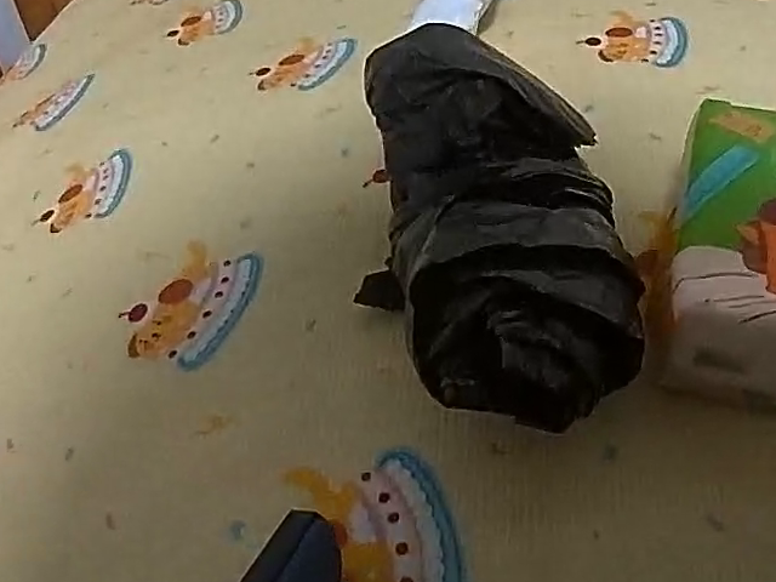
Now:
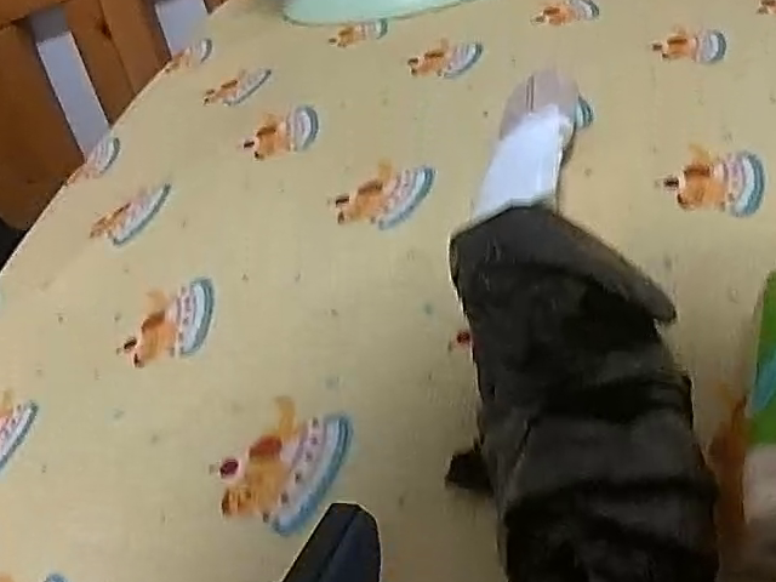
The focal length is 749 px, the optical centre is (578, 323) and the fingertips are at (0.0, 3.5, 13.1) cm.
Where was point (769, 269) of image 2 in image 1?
[698, 101]
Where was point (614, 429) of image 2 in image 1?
[529, 210]
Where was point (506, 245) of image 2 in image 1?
[422, 55]
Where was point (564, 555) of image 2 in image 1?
[474, 327]
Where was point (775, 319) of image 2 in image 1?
[706, 139]
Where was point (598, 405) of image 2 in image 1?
[513, 194]
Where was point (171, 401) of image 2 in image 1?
[84, 260]
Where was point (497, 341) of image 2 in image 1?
[411, 148]
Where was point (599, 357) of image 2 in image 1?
[515, 160]
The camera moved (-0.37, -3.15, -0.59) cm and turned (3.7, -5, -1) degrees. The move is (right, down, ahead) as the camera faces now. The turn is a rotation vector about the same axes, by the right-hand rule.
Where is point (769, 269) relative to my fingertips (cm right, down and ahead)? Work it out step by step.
Same point in image 1: (698, 101)
Lens distortion: small
With the camera's turn undone = (698, 101) rotated by (-3.7, 5, 1) degrees = (767, 152)
Shift in y = 152 − 269 = -117 px
Pixels from centre = 152 − 323 = -171 px
Depth = (focal length × move down − pixels from centre × move ahead) / shift = (749 × (-3.15) − (-171) × (-0.59)) / (-117) = (-2359.35 − 100.89) / (-117) = -2460.24 / (-117) = 21.0 cm
Right of the camera = (x − centre x) × depth / focal length = (769 − 578) × 21.0 / 749 = 5.4 cm
Down from the camera = (y − centre y) × depth / focal length = (269 − 323) × 21.0 / 749 = -1.5 cm
From the fingertips = (right, down, depth) − fingertips = (5.4, -1.5, 21.0) − (0.0, 3.5, 13.1) = (5.4, -5.0, 7.9) cm
Between the fingers? no
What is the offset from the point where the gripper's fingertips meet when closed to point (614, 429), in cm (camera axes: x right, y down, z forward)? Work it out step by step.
Same point in image 1: (529, 210)
Lens distortion: small
With the camera's turn undone = (529, 210) rotated by (-3.7, 5, 1) degrees = (596, 259)
Shift in y = 259 − 429 = -170 px
Pixels from centre = 259 − 323 = -64 px
Depth = (focal length × move down − pixels from centre × move ahead) / shift = (749 × (-3.15) − (-64) × (-0.59)) / (-170) = (-2359.35 − 37.76) / (-170) = -2397.11 / (-170) = 14.1 cm
Right of the camera = (x − centre x) × depth / focal length = (614 − 578) × 14.1 / 749 = 0.7 cm
Down from the camera = (y − centre y) × depth / focal length = (429 − 323) × 14.1 / 749 = 2.0 cm
From the fingertips = (right, down, depth) − fingertips = (0.7, 2.0, 14.1) − (0.0, 3.5, 13.1) = (0.7, -1.5, 1.0) cm
Between the fingers? maybe
